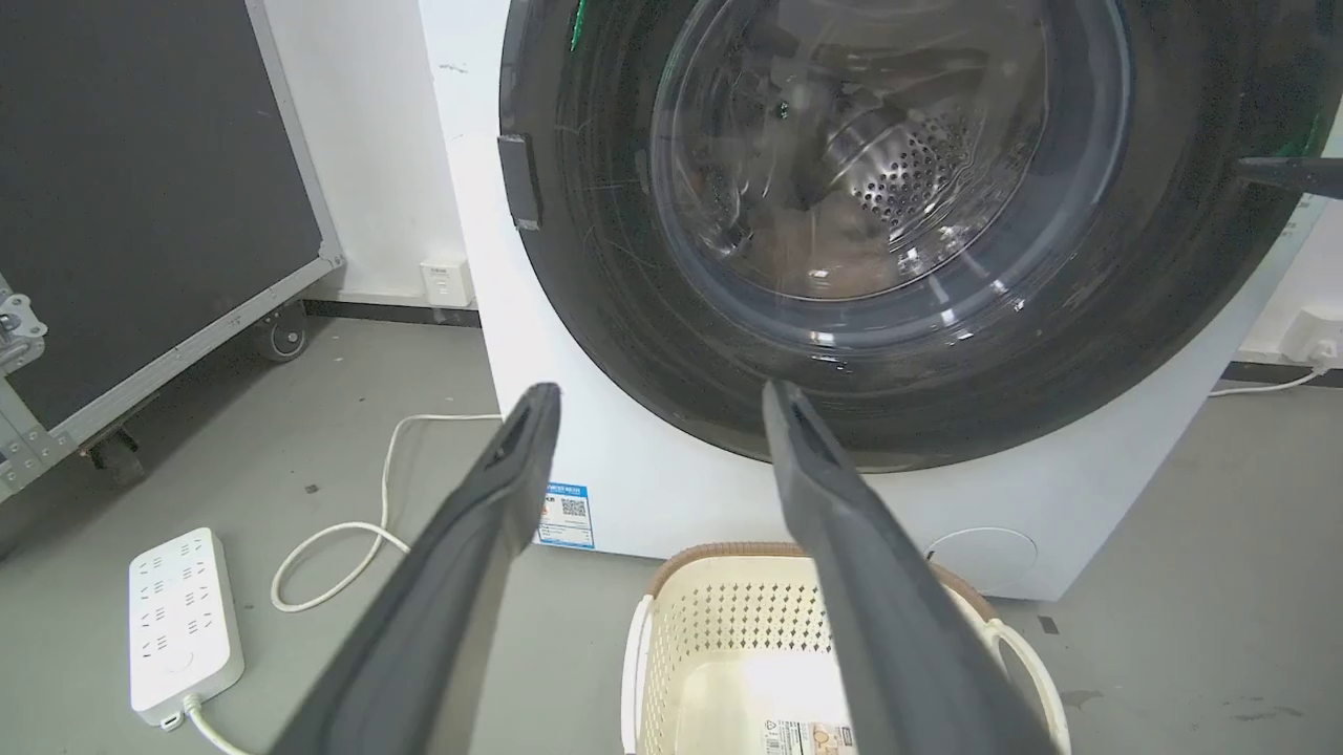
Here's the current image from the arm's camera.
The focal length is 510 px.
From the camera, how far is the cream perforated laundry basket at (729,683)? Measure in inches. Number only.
20.4
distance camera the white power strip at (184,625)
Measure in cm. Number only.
54.8
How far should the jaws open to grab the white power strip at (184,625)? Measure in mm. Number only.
117
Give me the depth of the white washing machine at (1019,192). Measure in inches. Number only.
14.5
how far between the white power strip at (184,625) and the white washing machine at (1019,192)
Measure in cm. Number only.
92.5
